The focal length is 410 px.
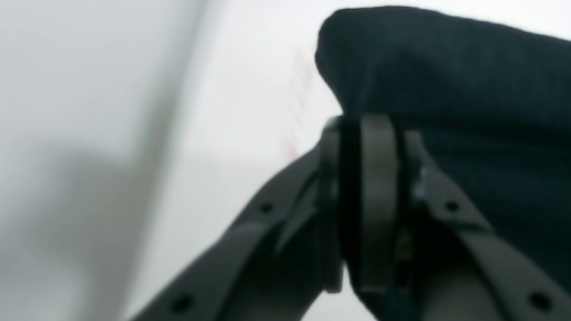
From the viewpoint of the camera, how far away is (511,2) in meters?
0.40

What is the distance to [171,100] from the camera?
63.7cm

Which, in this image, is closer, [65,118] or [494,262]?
[494,262]

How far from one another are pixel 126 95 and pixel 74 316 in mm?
277

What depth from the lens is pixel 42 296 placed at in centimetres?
52.3

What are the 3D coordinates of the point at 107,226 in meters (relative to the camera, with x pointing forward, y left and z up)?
(0.559, 0.215, -0.083)

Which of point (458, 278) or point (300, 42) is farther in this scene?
point (300, 42)

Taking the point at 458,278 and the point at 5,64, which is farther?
the point at 5,64

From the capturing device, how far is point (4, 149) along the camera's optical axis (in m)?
0.49

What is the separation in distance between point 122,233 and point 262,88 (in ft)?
0.83

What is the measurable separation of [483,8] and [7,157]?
1.737 ft

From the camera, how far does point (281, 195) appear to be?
3.70 inches

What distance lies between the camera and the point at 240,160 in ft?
1.58

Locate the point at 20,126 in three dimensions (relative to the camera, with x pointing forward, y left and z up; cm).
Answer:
(50.4, 27.9, 3.6)

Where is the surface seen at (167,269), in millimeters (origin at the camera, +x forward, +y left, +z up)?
(459, 119, -115)

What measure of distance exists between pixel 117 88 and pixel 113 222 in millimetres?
173

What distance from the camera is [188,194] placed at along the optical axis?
1.629 ft

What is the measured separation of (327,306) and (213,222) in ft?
0.54

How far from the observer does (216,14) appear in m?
0.63

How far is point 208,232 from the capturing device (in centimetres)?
45.4

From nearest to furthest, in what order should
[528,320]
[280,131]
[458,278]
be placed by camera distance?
1. [528,320]
2. [458,278]
3. [280,131]

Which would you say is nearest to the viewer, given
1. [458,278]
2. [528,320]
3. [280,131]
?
[528,320]

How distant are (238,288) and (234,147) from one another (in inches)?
16.95
